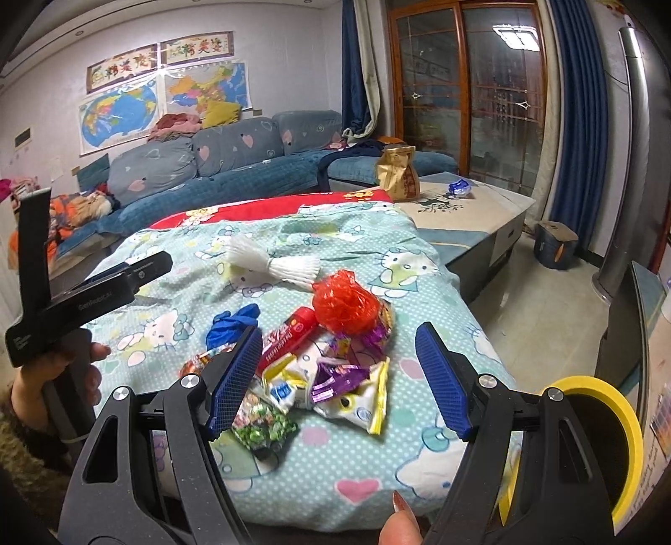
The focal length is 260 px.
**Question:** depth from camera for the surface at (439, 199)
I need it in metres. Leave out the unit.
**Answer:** 1.12

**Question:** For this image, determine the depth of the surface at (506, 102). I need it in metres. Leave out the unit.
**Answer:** 1.54

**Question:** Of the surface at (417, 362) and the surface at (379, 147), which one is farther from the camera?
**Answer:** surface at (379, 147)

